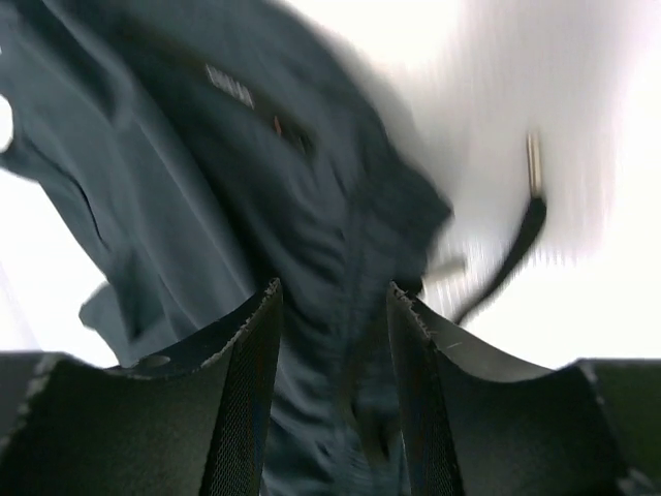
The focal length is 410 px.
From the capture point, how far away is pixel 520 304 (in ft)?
0.650

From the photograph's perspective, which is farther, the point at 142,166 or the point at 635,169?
the point at 142,166

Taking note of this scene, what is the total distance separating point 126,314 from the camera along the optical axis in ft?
1.138

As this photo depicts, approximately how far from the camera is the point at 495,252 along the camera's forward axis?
19.8cm

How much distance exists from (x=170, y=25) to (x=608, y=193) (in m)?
0.255

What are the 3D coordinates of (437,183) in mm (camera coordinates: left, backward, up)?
(-57, -204, 36)

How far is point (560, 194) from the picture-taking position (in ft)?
0.570

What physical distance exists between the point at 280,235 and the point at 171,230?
0.092m

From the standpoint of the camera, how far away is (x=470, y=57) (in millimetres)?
178

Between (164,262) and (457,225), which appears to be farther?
(164,262)

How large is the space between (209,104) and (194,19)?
4.9 cm

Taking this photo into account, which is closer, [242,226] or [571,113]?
[571,113]

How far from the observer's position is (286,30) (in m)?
0.211

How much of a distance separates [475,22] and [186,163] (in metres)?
0.182

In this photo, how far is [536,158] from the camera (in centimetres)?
17.5

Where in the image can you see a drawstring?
[522, 238]

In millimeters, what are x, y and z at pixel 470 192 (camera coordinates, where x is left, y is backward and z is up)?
(-72, -196, 30)

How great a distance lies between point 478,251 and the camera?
0.203m
